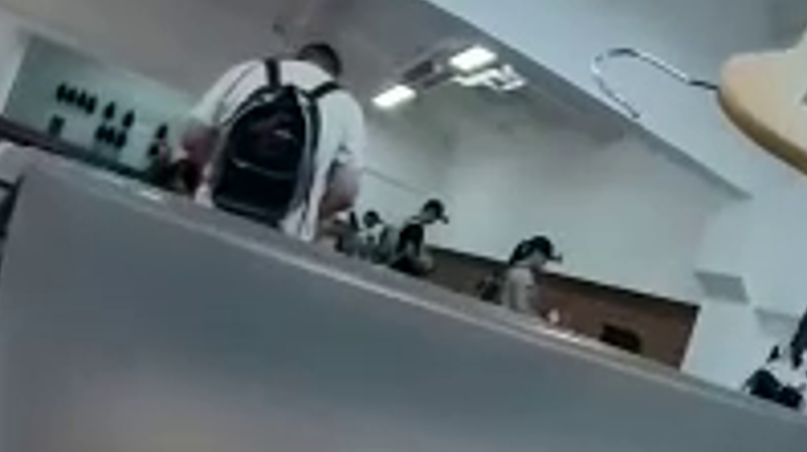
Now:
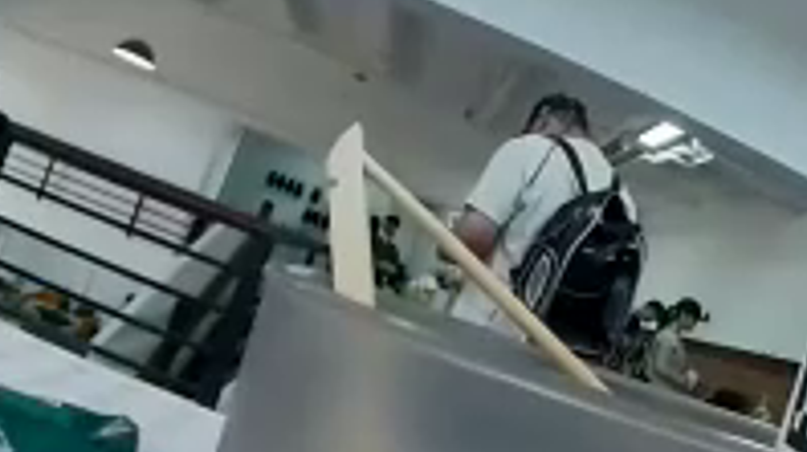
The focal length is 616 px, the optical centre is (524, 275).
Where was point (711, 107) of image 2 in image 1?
[524, 35]
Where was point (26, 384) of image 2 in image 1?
out of view
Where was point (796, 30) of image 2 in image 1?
out of view
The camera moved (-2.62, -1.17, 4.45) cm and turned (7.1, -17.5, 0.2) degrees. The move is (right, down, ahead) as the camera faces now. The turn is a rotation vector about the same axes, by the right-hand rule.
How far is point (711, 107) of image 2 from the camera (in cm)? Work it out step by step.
In image 1: (524, 35)
Lens distortion: too large to triangulate
Estimated depth ≈ 318.0 cm
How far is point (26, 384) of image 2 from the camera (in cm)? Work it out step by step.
In image 1: out of view, so can't triangulate
Estimated depth ≈ 55.8 cm
